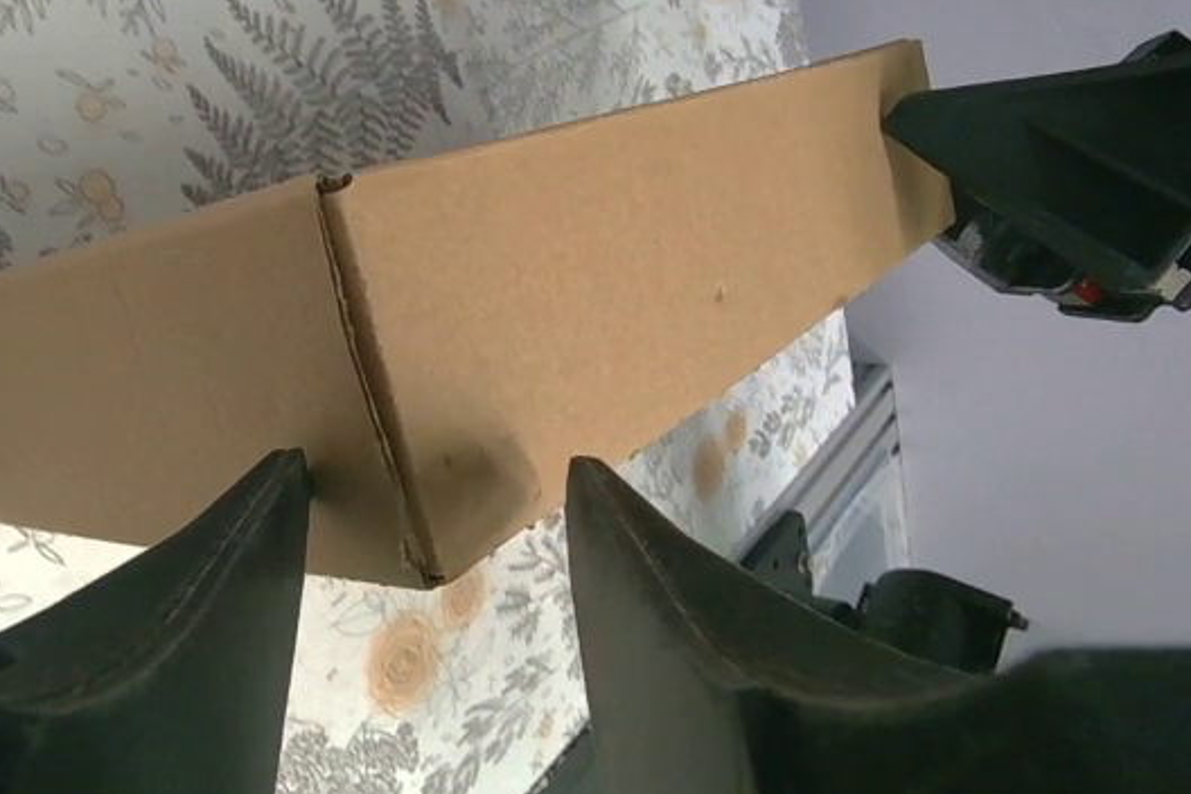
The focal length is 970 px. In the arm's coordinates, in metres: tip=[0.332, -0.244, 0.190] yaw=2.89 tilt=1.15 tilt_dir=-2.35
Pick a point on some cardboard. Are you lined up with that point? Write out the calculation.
Cardboard: at (461, 316)
Where the gripper would land if lowered vertically: (441, 470)
Gap right in the picture ≈ -0.001 m
Gap up in the picture ≈ 0.024 m
Picture right, in the arm's axes = (cos(yaw), sin(yaw)) = (cos(2.89), sin(2.89)) = (-0.969, 0.249)
Picture up, in the arm's axes = (-sin(yaw), cos(yaw)) = (-0.249, -0.969)
Move = gap right × picture right + gap up × picture up = -0.001 × (-0.969, 0.249) + 0.024 × (-0.249, -0.969) = (-0.005, -0.024) m
Target = tip + move = (0.332, -0.244) + (-0.005, -0.024) = (0.327, -0.268) m
Length of the move = √((-0.005)² + (-0.024)²) = 0.025 m
Lined up (within 0.02 m)? 0.025 ≥ 0.02, so no
